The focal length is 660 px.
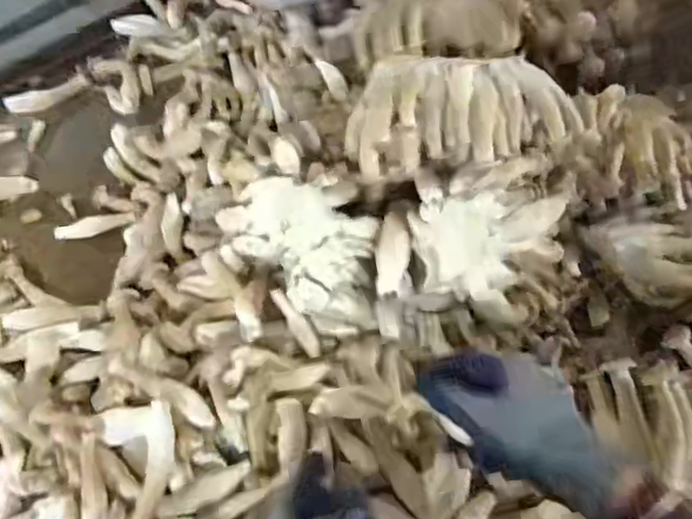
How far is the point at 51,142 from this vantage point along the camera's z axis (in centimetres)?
70.5

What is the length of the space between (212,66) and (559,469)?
53.5 centimetres

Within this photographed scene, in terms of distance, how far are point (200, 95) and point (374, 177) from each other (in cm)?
27.1

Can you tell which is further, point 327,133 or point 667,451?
point 327,133

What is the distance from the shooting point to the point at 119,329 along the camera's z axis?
1.915 feet

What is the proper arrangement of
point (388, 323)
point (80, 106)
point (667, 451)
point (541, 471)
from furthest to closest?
point (80, 106) > point (388, 323) > point (667, 451) > point (541, 471)

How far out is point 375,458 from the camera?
519 mm

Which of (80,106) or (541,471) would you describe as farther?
(80,106)

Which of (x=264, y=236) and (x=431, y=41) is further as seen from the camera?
(x=431, y=41)

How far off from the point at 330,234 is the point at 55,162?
0.352 meters

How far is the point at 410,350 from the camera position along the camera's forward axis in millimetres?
577

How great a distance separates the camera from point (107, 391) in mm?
525

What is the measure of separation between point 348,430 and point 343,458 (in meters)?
0.023

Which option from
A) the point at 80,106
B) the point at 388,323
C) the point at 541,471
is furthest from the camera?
the point at 80,106

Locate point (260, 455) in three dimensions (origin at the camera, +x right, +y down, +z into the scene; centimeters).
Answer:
(-6.8, 15.6, 52.5)

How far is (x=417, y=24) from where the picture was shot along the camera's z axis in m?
0.588

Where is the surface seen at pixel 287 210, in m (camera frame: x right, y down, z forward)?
(-0.047, -0.039, 0.532)

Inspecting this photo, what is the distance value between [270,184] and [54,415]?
0.841ft

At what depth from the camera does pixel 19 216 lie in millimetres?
673

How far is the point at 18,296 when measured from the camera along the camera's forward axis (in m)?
0.627

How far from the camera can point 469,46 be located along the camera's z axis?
2.000 ft

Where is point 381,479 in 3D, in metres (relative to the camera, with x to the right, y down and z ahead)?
(0.027, 0.171, 0.513)

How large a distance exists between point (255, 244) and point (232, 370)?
0.108 meters
